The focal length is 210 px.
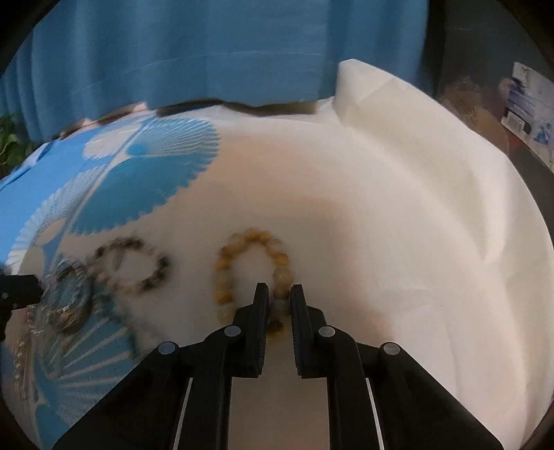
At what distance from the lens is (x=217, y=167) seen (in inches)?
7.98

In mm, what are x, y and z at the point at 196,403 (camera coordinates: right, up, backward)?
(-22, -46, -41)

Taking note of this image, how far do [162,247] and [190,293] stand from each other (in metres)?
0.044

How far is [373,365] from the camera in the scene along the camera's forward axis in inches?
2.42

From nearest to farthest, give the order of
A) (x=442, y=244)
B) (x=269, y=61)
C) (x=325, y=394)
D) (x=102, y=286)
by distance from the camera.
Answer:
(x=325, y=394)
(x=102, y=286)
(x=442, y=244)
(x=269, y=61)

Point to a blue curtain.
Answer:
(208, 52)

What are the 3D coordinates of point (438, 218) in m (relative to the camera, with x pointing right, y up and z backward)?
(0.172, 0.016, -0.180)

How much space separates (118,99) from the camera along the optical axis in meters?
0.295

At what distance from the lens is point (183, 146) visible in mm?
231

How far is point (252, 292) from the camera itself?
0.125 meters

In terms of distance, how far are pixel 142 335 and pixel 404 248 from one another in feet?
0.659

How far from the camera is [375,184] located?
208 millimetres

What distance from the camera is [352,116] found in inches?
11.25

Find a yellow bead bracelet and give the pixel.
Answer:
(242, 267)

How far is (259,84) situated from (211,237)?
0.809ft

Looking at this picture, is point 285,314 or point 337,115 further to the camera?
point 337,115

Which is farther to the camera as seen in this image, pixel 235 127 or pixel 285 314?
pixel 235 127

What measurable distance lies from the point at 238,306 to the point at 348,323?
6.6 centimetres

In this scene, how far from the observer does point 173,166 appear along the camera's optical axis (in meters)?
0.202
